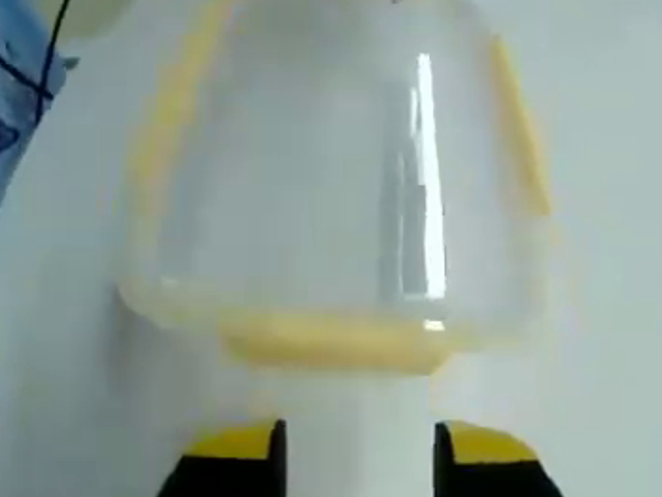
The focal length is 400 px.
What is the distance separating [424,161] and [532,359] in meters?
0.129

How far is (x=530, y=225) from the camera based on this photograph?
219mm

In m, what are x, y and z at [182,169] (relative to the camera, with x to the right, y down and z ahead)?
(-0.082, -0.043, 0.206)

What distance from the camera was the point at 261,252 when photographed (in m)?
0.191

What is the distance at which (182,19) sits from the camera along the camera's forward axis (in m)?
0.265

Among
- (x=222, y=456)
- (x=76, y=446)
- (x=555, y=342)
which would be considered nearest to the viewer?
(x=222, y=456)

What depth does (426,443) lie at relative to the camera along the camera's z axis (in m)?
0.160

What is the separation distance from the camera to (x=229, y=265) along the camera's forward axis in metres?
0.186

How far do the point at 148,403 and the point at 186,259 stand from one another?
0.071 metres

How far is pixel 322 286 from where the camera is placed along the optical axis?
0.613ft

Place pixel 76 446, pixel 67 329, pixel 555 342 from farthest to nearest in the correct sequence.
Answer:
pixel 555 342, pixel 67 329, pixel 76 446

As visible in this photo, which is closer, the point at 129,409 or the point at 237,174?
the point at 129,409

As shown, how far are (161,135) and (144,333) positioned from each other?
0.383 ft

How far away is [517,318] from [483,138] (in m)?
0.122

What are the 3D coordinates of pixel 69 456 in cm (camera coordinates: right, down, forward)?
(-12.3, 9.4, 13.6)

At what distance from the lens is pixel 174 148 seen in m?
0.211

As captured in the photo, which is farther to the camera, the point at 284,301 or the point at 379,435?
the point at 284,301

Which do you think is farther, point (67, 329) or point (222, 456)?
point (67, 329)

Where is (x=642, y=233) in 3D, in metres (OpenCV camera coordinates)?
(0.233, -0.012, 0.233)

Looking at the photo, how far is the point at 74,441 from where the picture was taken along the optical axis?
0.457 feet

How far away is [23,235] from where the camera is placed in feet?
0.583

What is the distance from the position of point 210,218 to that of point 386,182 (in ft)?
0.317

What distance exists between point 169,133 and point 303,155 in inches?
3.25
